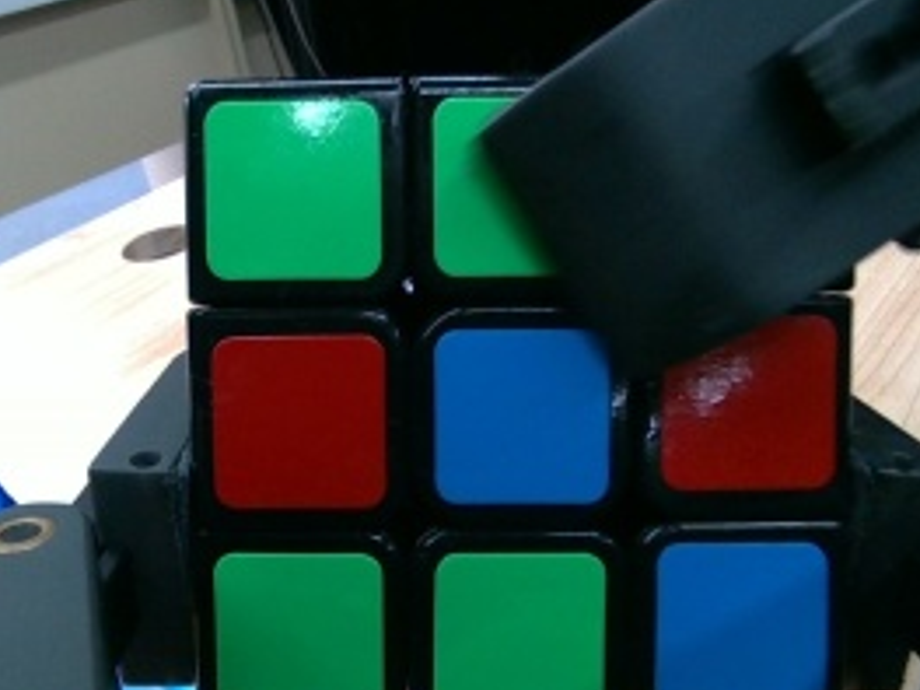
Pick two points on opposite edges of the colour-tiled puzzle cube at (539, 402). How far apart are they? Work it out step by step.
Physical size ≈ 5.7 cm
Endpoints: (194, 402), (848, 402)
Apparent size = 848 − 194 = 654 px
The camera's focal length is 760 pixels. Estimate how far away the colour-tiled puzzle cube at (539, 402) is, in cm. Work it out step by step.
Distance = focal length × physical size ÷ apparent size = 760 × 5.7 ÷ 654 = 6.6 cm
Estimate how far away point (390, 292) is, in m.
0.07
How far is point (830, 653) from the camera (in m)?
0.07
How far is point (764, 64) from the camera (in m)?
0.05
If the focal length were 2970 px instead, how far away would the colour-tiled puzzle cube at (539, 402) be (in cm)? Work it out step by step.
Distance = focal length × physical size ÷ apparent size = 2970 × 5.7 ÷ 654 = 25.9 cm
